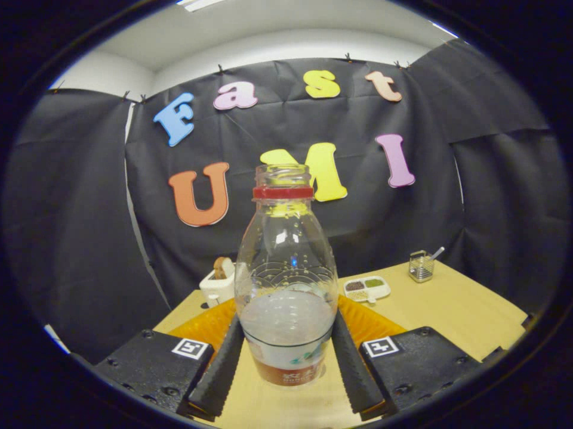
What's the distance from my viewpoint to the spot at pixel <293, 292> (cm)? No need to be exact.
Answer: The spot at pixel <293, 292> sits about 9 cm away.
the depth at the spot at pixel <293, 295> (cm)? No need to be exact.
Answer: The depth is 9 cm.
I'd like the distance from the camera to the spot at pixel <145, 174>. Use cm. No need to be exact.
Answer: Depth: 79 cm.
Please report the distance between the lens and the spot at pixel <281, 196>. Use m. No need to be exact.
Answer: Somewhere near 0.10 m.
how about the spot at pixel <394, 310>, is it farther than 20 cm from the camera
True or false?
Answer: true
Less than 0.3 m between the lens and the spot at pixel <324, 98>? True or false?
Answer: false
